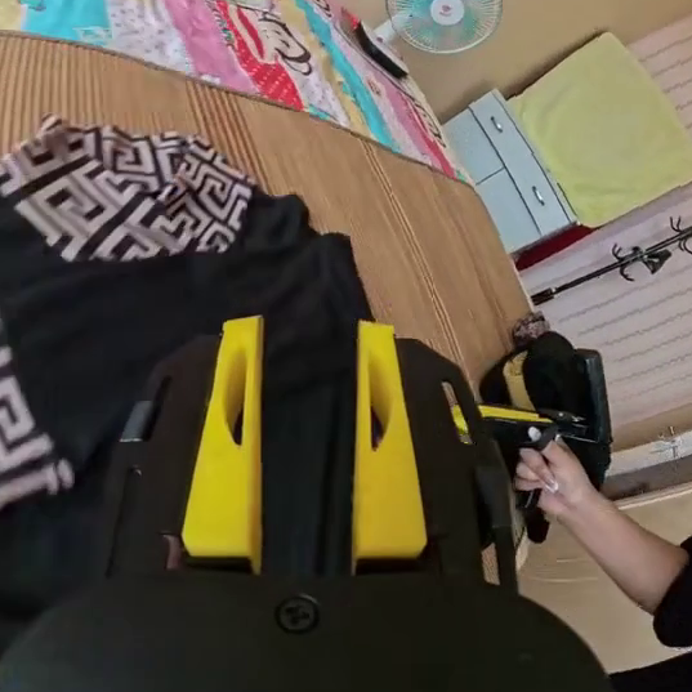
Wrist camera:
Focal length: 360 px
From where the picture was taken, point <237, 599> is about 0.047 meters away.
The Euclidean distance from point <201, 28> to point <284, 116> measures 0.202 meters.
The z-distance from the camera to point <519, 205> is 1.676 meters.
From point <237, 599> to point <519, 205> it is 2.017 meters.
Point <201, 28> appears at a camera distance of 0.382 meters.
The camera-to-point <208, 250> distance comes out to 0.269 meters.
